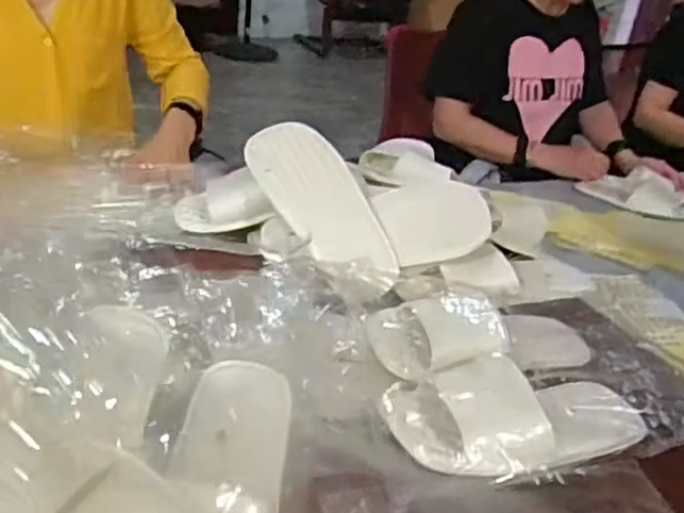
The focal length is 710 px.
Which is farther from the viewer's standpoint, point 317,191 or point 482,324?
point 317,191

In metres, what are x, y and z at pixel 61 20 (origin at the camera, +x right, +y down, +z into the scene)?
(-0.440, -0.369, 1.092)

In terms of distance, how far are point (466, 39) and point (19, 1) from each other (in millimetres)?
1095

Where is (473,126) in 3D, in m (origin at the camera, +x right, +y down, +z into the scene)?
(0.316, -0.313, 1.730)

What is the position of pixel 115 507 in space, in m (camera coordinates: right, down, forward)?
(-0.142, 0.157, 0.439)

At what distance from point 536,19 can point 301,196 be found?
1.055 metres

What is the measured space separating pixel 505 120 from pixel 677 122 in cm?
83.3

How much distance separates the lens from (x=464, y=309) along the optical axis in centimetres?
71.9

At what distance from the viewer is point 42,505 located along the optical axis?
41.6 centimetres

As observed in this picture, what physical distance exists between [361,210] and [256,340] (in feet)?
0.950

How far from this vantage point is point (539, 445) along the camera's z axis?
0.618 metres

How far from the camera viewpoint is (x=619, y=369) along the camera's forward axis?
77.6cm

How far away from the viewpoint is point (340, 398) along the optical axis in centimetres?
62.5

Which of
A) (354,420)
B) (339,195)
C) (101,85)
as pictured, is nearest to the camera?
(354,420)

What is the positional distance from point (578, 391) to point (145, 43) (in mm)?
934

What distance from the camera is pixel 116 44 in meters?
1.192

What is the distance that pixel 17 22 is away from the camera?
1.063 meters

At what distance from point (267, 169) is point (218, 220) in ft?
0.298

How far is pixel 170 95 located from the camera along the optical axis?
1.249 m

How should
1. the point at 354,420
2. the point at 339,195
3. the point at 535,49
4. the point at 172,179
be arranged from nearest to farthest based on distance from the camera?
1. the point at 354,420
2. the point at 339,195
3. the point at 172,179
4. the point at 535,49

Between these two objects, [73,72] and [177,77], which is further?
[177,77]

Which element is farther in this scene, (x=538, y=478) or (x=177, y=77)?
(x=177, y=77)

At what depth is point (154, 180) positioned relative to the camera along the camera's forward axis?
1.048 metres
